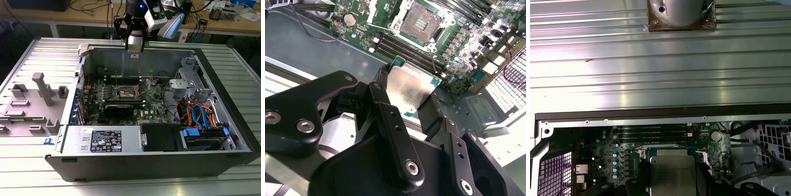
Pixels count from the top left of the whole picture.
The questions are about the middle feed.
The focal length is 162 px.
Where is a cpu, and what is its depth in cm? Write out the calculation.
Location: (409, 90)
Endpoints: (387, 76), (425, 99)
Size in the image = √((425 − 387)² + (99 − 76)²) = 44 px
Real size ≈ 4.3 cm
Distance from the camera = focal length × real size ÷ size in the image = 162 × 4.3 ÷ 44 = 15.8 cm
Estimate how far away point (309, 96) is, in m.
0.08
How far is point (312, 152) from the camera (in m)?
0.06
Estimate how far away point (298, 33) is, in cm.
24.9
